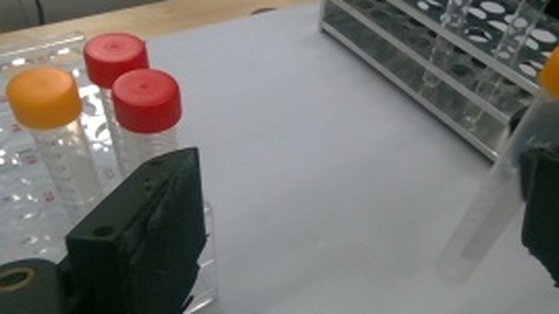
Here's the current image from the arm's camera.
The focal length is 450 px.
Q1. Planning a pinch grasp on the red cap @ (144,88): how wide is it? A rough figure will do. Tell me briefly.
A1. roughly 20 mm

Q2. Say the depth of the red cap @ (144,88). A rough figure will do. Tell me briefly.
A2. Maybe 141 mm.

